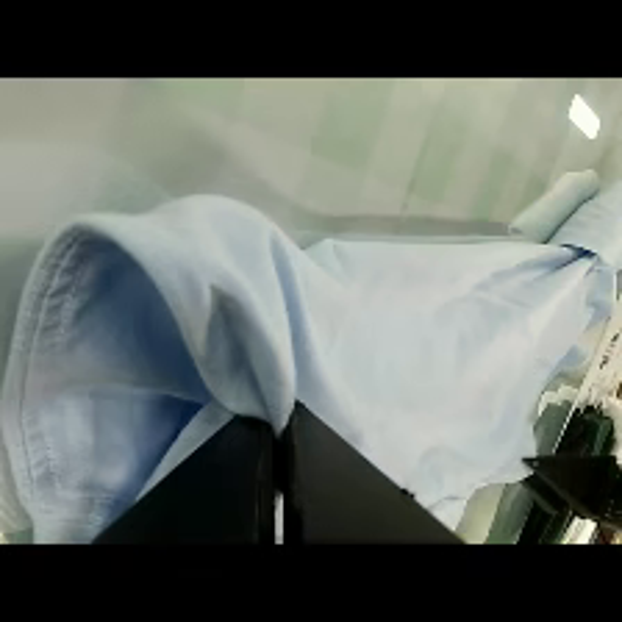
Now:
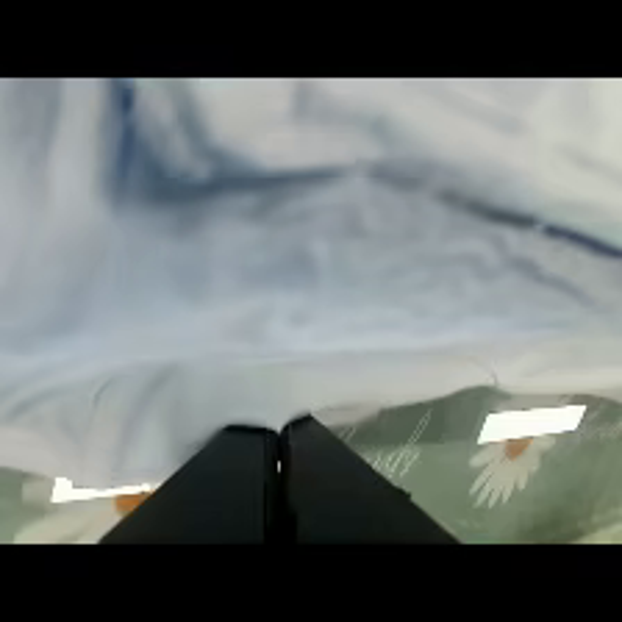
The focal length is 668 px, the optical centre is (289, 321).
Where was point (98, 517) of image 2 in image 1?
out of view
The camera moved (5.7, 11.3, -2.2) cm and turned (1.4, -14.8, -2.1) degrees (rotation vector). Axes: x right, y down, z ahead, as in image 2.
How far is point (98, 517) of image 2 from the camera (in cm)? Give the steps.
Match in image 1: out of view, so can't triangulate
Depth ≈ 28.5 cm
